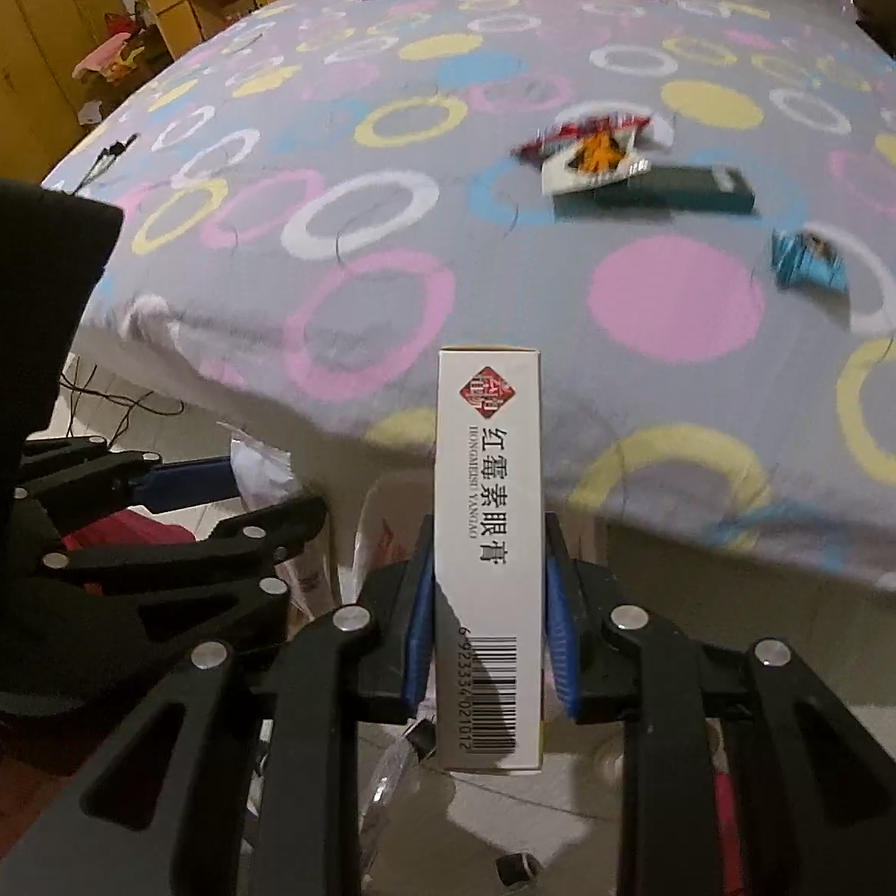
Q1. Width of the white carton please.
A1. 2.3 centimetres

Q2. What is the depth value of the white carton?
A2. 10.2 centimetres

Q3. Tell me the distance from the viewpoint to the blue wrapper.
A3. 23.3 centimetres

